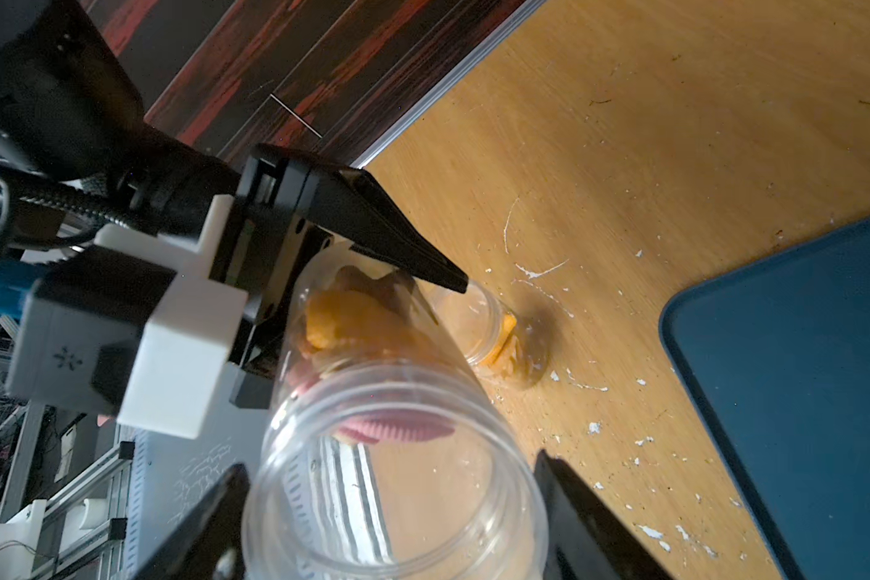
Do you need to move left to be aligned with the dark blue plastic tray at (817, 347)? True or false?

false

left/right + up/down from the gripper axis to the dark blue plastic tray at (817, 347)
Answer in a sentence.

Aligning the claw with the dark blue plastic tray at (817, 347) in the gripper's own frame takes 295 mm right and 97 mm down.

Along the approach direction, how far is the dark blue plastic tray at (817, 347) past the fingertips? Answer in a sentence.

To be level with the dark blue plastic tray at (817, 347), the gripper must still advance 166 mm.

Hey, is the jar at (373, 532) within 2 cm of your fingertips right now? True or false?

true

